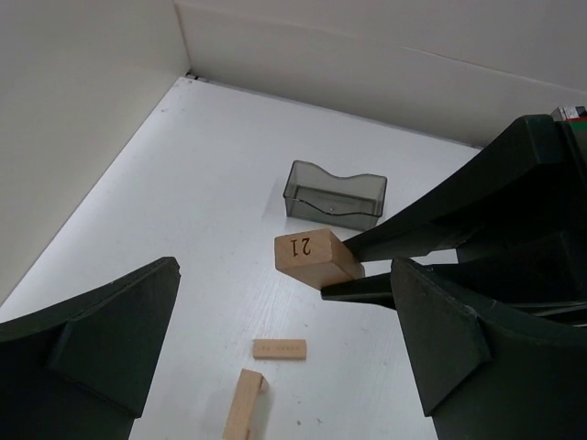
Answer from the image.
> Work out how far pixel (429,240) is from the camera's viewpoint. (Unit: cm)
~17.6 centimeters
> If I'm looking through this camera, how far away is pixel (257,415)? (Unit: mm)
~477 millimeters
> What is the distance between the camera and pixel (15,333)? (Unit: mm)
~73 millimeters
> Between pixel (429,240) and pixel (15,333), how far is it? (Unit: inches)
~6.4 inches
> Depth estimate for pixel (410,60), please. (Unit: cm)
~65.5 centimeters
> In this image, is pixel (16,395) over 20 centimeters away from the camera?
No
